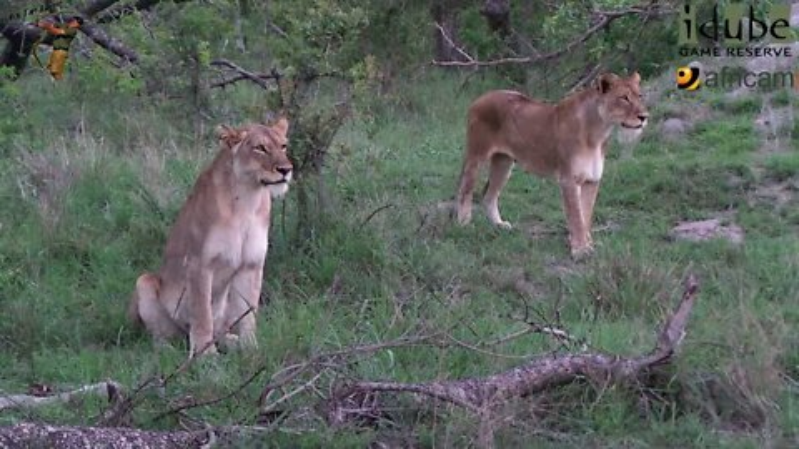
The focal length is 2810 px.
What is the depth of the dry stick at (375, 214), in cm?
1693.7
